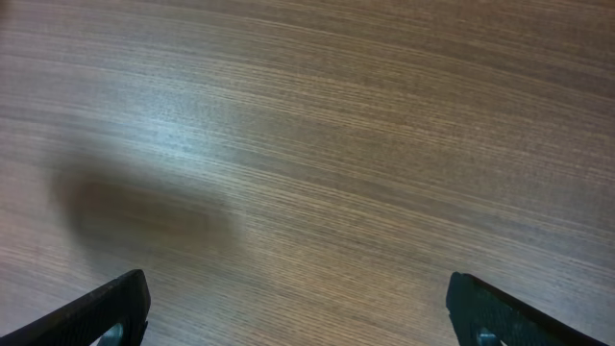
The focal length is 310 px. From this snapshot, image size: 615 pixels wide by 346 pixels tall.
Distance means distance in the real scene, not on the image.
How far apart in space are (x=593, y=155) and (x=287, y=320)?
0.28 metres

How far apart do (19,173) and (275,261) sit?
0.28 metres

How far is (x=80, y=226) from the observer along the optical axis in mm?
300

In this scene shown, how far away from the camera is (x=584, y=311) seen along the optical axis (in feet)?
0.76

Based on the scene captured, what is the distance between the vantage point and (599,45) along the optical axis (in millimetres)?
241

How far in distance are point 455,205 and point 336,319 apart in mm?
135

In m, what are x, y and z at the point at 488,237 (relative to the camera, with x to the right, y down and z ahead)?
(0.145, 0.052, 0.244)

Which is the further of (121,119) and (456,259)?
(121,119)

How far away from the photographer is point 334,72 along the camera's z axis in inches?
10.68

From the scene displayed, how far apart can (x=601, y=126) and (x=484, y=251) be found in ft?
0.43

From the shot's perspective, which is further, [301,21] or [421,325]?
[301,21]

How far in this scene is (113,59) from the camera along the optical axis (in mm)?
306

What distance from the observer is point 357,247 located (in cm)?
25.9

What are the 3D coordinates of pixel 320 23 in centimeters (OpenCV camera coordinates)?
(1.4, -13.2, 27.6)

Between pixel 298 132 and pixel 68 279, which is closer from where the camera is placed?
pixel 298 132

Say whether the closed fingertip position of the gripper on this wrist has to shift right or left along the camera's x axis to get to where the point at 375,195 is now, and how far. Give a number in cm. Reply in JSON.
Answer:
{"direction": "right", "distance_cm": 5.9}

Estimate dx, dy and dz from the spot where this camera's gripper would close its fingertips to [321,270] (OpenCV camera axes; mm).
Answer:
(14, 48, 168)

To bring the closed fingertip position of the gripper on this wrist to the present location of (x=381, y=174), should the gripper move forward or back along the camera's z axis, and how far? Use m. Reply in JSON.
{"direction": "forward", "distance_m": 0.165}

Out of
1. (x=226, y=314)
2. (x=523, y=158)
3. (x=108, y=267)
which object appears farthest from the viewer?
(x=108, y=267)

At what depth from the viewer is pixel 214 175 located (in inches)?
11.11

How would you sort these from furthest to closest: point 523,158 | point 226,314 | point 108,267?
point 108,267, point 226,314, point 523,158

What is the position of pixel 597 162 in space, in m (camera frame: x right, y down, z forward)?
(0.224, -0.007, 0.236)

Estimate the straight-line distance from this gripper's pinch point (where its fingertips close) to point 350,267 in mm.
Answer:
175

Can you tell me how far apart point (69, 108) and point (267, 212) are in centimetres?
23.0

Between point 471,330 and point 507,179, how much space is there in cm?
20.2

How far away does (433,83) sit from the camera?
0.26 m

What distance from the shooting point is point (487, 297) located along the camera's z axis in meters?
0.08
